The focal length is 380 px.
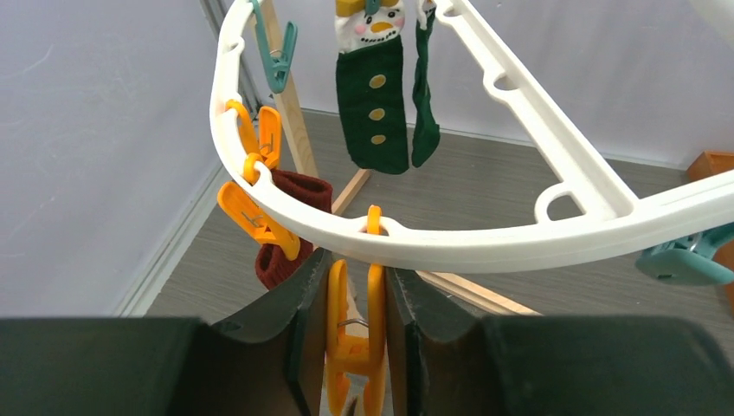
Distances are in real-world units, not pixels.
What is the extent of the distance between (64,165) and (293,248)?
1.553 ft

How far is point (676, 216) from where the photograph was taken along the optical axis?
10.1cm

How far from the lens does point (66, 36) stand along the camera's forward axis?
46.3 centimetres

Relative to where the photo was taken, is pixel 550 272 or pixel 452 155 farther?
pixel 452 155

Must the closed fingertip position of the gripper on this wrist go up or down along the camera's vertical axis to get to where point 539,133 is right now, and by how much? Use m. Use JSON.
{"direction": "up", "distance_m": 0.045}

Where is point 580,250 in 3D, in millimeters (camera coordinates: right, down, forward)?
(63, 11, 107)

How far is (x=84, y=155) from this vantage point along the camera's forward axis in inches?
20.30

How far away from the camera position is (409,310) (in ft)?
0.278

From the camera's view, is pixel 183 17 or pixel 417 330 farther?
pixel 183 17

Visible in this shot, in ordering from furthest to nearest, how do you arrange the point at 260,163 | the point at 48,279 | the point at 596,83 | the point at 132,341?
the point at 596,83
the point at 48,279
the point at 260,163
the point at 132,341

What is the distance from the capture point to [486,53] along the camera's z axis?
0.156m

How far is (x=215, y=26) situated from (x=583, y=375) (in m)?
0.793

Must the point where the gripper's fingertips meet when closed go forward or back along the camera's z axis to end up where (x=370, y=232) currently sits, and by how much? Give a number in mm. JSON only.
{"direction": "back", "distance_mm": 24}

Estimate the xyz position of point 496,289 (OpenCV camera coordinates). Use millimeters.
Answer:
(191, 110, 534)

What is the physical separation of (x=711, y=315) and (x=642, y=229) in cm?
55.6

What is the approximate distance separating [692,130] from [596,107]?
14.4cm

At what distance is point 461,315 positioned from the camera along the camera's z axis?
8.1 cm

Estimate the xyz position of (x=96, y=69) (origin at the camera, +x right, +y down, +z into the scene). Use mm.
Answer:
(-364, -195, 506)

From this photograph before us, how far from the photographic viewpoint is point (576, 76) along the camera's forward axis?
1.913ft

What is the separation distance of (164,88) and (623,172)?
2.579 feet

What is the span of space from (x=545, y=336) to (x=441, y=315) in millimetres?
49

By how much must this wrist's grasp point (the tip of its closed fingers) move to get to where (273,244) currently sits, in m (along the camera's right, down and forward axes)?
(-0.043, -0.001, 0.047)

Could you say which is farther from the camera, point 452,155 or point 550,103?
point 452,155

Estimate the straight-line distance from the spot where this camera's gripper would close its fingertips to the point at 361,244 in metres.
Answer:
0.027

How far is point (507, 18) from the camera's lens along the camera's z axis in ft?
1.815

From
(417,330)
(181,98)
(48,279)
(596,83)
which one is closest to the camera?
(417,330)

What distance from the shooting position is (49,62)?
1.481 ft
